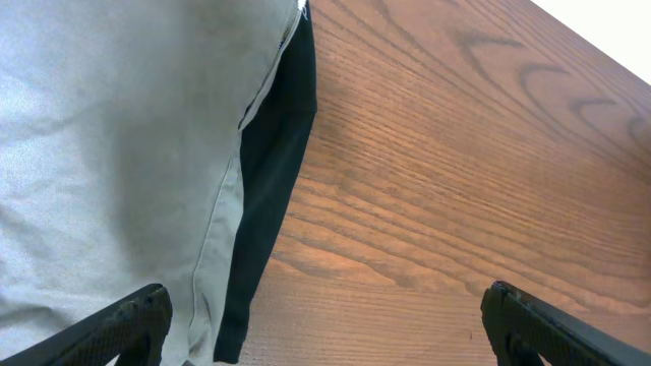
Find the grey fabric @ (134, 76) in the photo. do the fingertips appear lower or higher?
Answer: Lower
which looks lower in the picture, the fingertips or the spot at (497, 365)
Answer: The spot at (497, 365)
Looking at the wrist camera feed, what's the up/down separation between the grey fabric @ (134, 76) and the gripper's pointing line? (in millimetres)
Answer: Up by 45 millimeters
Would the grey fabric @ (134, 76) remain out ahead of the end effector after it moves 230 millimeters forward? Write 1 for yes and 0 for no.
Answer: 0
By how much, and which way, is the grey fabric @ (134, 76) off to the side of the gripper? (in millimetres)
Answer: Left by 108 millimeters
